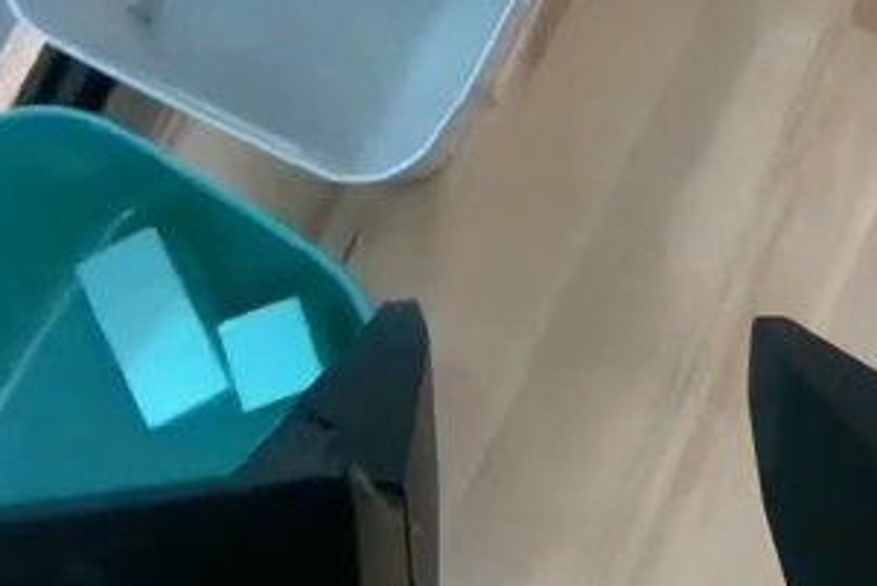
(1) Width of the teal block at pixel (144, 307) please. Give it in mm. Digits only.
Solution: 29
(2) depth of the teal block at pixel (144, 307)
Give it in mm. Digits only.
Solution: 309
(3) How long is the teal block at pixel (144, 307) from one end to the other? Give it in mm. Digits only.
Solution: 61
